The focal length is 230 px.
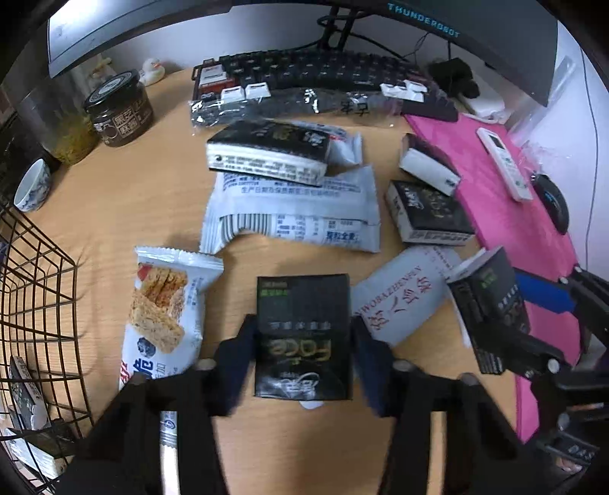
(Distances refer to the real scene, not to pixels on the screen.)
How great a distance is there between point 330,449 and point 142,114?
30.7cm

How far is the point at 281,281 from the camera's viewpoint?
0.370ft

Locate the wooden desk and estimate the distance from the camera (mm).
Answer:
(126,205), 143 mm

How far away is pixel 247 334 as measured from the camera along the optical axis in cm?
9.9

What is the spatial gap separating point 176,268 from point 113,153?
17.2cm

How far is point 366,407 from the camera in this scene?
4.53 inches

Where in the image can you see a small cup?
[32,187]

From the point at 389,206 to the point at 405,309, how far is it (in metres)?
0.07

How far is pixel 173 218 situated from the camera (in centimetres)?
14.3

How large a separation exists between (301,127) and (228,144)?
4.8 centimetres

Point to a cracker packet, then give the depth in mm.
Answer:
[164, 312], 100 mm

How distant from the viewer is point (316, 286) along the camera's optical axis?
0.362 feet

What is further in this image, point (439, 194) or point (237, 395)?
point (439, 194)

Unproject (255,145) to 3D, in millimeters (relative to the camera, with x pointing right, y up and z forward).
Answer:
(-23, 54, 102)

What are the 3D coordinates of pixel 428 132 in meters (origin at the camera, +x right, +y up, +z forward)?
(0.137, 0.136, 0.202)

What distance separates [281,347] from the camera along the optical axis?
0.10m

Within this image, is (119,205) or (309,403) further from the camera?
(119,205)

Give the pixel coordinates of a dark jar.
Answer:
[120, 108]

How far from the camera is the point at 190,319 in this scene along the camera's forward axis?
0.334 feet

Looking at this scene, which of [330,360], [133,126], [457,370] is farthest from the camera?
[133,126]

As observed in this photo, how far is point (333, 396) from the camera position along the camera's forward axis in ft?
0.30

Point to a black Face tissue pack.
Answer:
(302,335)

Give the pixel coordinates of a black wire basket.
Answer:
(34, 304)
